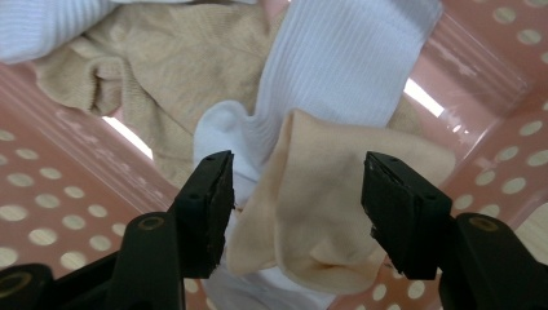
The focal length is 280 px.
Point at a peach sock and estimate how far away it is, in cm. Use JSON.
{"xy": [310, 199], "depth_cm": 11.7}
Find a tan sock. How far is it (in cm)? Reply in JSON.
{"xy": [135, 71], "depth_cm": 13.3}
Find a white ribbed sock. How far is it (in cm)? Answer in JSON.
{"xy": [349, 61], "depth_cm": 13.7}
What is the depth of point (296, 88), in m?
0.137
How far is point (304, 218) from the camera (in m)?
0.120
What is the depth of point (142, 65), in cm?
13.3
